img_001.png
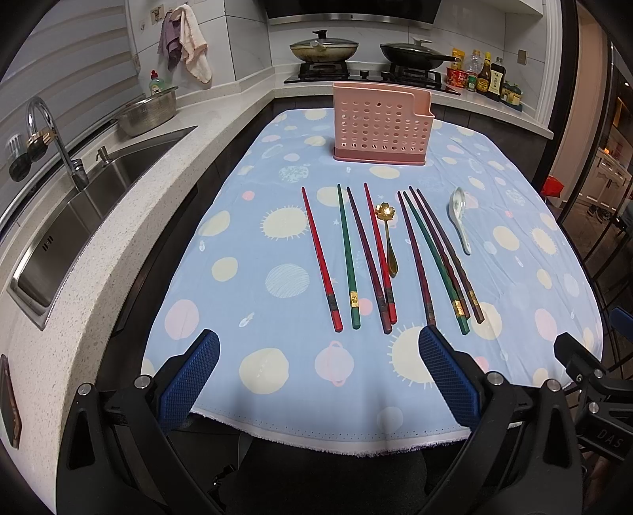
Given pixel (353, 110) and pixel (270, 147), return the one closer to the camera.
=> Between pixel (353, 110) and pixel (270, 147), the one more in the foreground is pixel (353, 110).
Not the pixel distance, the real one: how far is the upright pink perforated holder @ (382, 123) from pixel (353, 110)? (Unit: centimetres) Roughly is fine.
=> Measured point to point, the upright pink perforated holder @ (382, 123) and pixel (353, 110) are 5 centimetres apart.
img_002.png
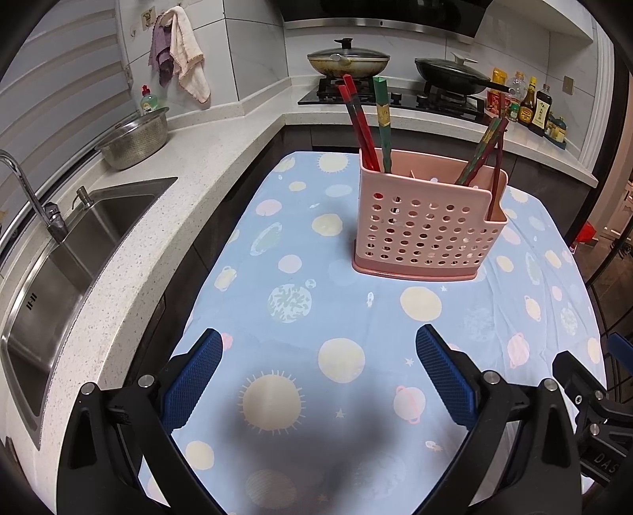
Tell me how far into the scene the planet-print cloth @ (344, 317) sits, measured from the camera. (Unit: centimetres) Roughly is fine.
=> The distance from the camera to the planet-print cloth @ (344, 317) is 27 centimetres.
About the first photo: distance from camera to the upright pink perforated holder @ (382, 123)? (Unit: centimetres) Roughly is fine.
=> The distance from the camera to the upright pink perforated holder @ (382, 123) is 37 centimetres.
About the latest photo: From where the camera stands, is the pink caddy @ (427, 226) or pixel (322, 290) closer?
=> Of the pink caddy @ (427, 226) and pixel (322, 290), nearest the camera position is the pink caddy @ (427, 226).
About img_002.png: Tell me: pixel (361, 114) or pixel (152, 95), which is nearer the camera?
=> Between pixel (361, 114) and pixel (152, 95), the lens is nearest to pixel (361, 114).
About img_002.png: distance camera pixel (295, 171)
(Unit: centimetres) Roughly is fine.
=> Judging by eye, pixel (295, 171) is 48 centimetres from the camera.
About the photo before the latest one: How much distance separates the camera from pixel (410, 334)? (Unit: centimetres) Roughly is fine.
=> The distance from the camera to pixel (410, 334) comes out to 22 centimetres.
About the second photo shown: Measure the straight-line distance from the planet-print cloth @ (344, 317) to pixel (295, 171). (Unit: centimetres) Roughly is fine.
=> The direct distance between the planet-print cloth @ (344, 317) and pixel (295, 171) works out to 33 centimetres.
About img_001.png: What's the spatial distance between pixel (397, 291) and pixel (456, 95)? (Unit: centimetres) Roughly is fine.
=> In the real scene, pixel (397, 291) and pixel (456, 95) are separated by 99 centimetres, point to point.
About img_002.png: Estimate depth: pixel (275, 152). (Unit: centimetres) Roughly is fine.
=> The distance between the lens and pixel (275, 152) is 64 centimetres.
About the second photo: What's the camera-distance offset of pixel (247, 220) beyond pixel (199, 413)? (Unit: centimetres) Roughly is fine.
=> Seen from the camera, pixel (247, 220) lies further off than pixel (199, 413) by about 19 centimetres.
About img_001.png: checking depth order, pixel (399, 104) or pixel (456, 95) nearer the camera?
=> Pixel (399, 104) and pixel (456, 95) differ in depth, and the closer of them is pixel (399, 104).
